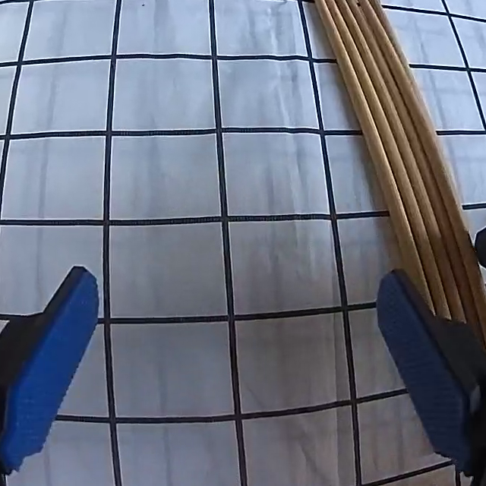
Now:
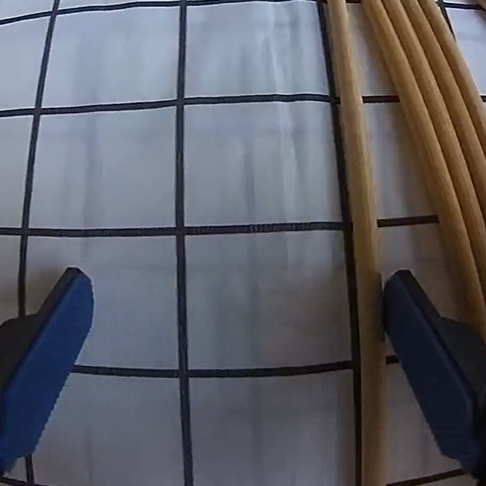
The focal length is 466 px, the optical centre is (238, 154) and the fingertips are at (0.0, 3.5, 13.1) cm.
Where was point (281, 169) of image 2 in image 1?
[291, 181]
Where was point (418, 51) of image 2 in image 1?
[388, 99]
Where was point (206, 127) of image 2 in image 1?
[238, 149]
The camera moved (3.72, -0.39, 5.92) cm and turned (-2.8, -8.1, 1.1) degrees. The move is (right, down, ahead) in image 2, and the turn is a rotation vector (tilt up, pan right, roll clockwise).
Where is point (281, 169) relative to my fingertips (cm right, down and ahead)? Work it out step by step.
Match in image 1: (291, 181)
Lens distortion: small
Corrected for the turn = (291, 181) rotated by (2.8, 8.1, -1.1) degrees = (359, 157)
Disparity in x = 359 - 281 = 78 px
Pixels from centre = 359 - 238 = 121 px
Depth = (focal length * move right - pixels from centre * move ahead) / disparity = (466 * 3.72 - 121 * 5.92) / 78 = (1733.52 - 716.32) / 78 = 1017.2 / 78 = 13.0 cm
Right of the camera = (x - centre x) * depth / focal length = (281 - 238) * 13.0 / 466 = 1.2 cm
Down from the camera = (y - centre y) * depth / focal length = (169 - 154) * 13.0 / 466 = 0.4 cm
Offset = (right, down, depth) - fingertips = (1.2, 0.4, 13.0) - (0.0, 3.5, 13.1) = (1.2, -3.1, -0.1) cm
Would closing now pinch that exact spot? no
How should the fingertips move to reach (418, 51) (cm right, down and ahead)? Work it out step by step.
Match in image 1: (388, 99)
Lens distortion: too large to triangulate
Depth: about 14.1 cm
Right of the camera: about 5.9 cm
Down from the camera: about -3.4 cm
Offset = (right, down, depth) - fingertips = (5.9, -3.4, 14.1) - (0.0, 3.5, 13.1) = (5.9, -6.9, 1.0) cm
Would closing now pinch that exact spot? no
